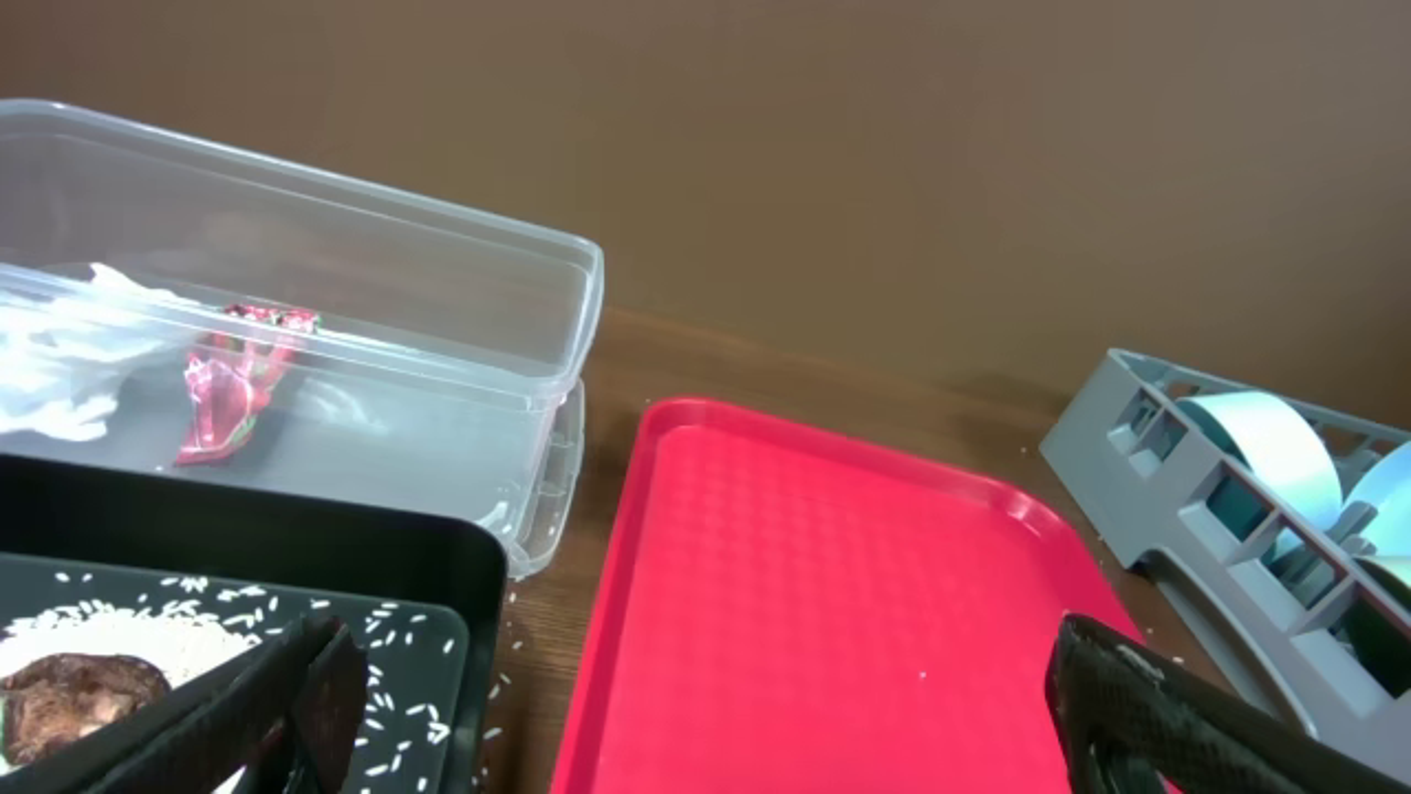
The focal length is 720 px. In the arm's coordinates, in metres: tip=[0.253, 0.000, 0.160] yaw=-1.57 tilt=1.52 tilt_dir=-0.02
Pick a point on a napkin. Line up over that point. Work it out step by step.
Napkin: pixel (62, 365)
Spot straight below the gripper: below the picture
Error right in the picture ≈ -0.246 m
Error up in the picture ≈ 0.204 m
Picture right, in the arm's axes = (cos(yaw), sin(yaw)) = (cos(-1.57), sin(-1.57)) = (0.001, -1.000)
Picture up, in the arm's axes = (-sin(yaw), cos(yaw)) = (1.000, 0.001)
Move = error right × picture right + error up × picture up = -0.246 × (0.001, -1.000) + 0.204 × (1.000, 0.001) = (0.204, 0.246) m
Goal = tip + move = (0.253, 0.000) + (0.204, 0.246) = (0.457, 0.246) m
Distance to move = √(0.204² + 0.246²) = 0.320 m
Lined up before the move (within 0.02 m)? 0.320 ≥ 0.02, so no
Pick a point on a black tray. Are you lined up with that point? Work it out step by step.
Black tray: pixel (470, 662)
Spot straight below the gripper: below the picture
Error right in the picture ≈ -0.046 m
Error up in the picture ≈ 0.127 m
Picture right, in the arm's axes = (cos(yaw), sin(yaw)) = (cos(-1.57), sin(-1.57)) = (0.001, -1.000)
Picture up, in the arm's axes = (-sin(yaw), cos(yaw)) = (1.000, 0.001)
Move = error right × picture right + error up × picture up = -0.046 × (0.001, -1.000) + 0.127 × (1.000, 0.001) = (0.127, 0.046) m
Goal = tip + move = (0.253, 0.000) + (0.127, 0.046) = (0.380, 0.046) m
Distance to move = √(0.127² + 0.046²) = 0.135 m
Lined up (within 0.02 m)? 0.135 ≥ 0.02, so no
